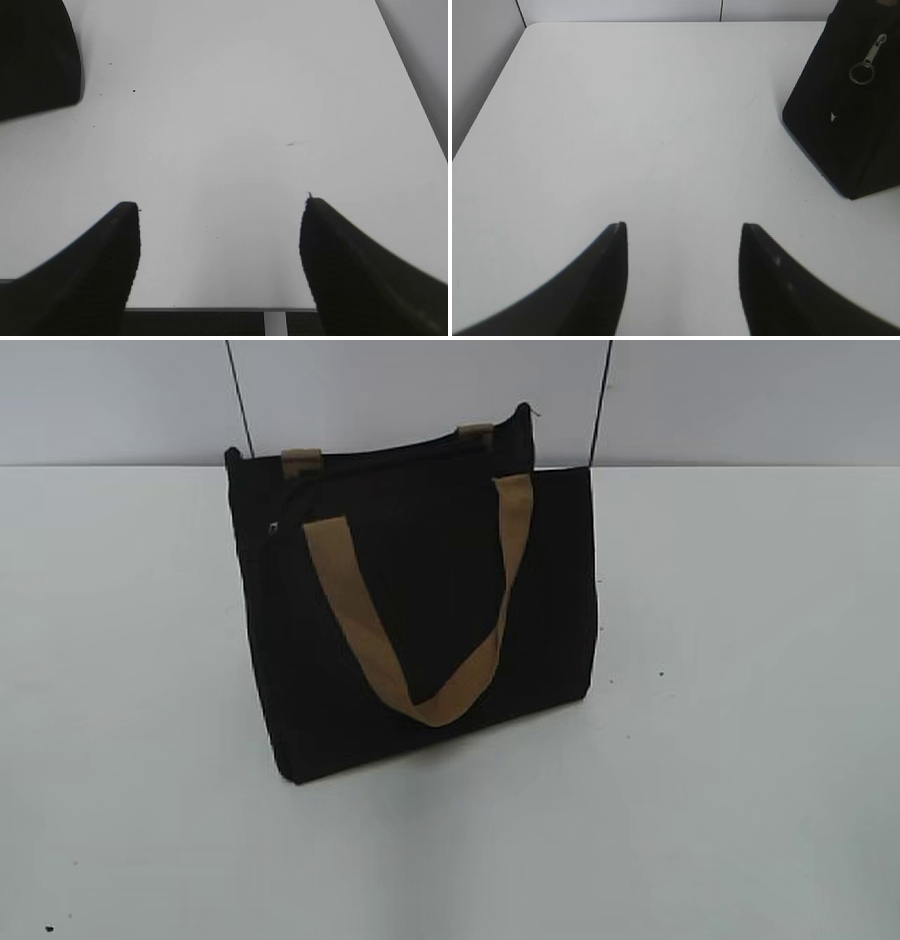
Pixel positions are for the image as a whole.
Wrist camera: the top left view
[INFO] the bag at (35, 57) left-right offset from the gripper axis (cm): left: 19.5
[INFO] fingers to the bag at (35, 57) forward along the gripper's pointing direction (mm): 289
